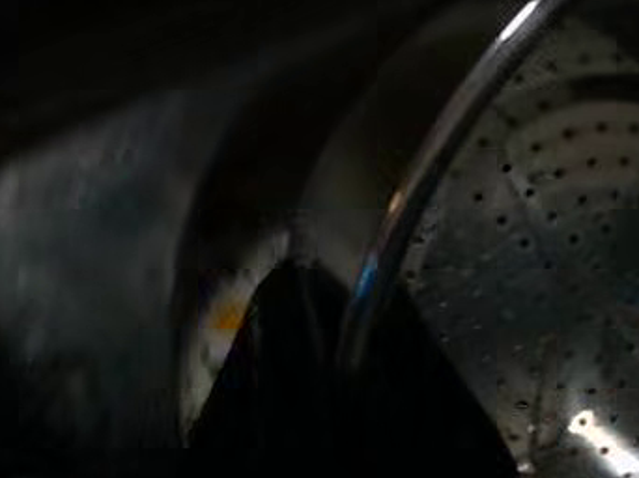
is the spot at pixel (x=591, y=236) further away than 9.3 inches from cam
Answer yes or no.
No
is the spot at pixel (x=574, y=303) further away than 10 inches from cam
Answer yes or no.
No
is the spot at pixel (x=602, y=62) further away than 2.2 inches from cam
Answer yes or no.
Yes
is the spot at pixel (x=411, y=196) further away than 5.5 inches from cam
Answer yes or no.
No
